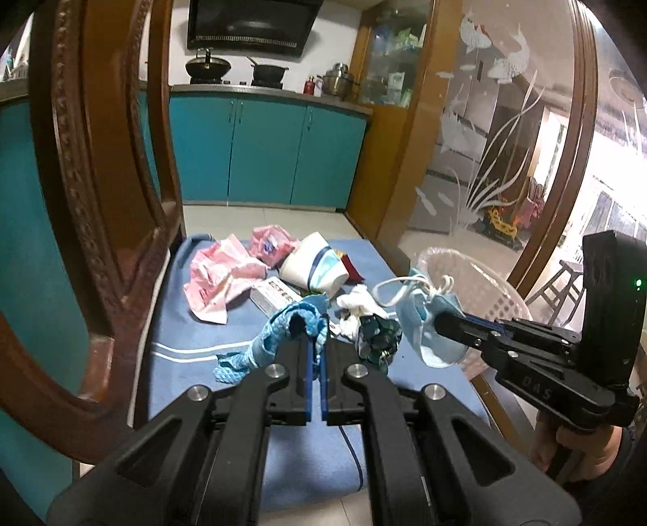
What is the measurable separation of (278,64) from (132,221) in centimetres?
188.9

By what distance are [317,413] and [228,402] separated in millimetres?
195

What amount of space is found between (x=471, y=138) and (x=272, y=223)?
1.164 m

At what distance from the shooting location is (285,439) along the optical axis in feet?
0.632

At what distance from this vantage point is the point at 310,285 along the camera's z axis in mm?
359

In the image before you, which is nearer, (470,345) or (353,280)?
(470,345)

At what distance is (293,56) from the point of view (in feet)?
4.645

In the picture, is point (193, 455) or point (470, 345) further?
point (470, 345)

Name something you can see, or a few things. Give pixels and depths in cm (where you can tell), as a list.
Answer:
- paper cup (315,267): 37.0 cm
- carton (275,297): 32.8 cm
- frosted glass door (505,153)
- blue-covered seat (194,340): 26.7 cm
- blue cloth rag (279,336)
- dark green wrapper (375,336): 25.2 cm

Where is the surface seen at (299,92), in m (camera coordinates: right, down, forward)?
(-0.110, -1.298, 1.594)

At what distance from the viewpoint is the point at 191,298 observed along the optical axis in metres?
0.287

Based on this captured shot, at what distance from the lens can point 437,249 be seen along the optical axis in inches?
18.86

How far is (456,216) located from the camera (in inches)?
33.87

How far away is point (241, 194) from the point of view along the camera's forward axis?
4.970 ft

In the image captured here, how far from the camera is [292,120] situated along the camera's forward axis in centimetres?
132.1

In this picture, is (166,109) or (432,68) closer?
(166,109)

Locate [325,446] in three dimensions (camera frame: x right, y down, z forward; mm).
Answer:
(12, 180, 192)

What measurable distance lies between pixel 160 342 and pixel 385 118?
61.17 inches
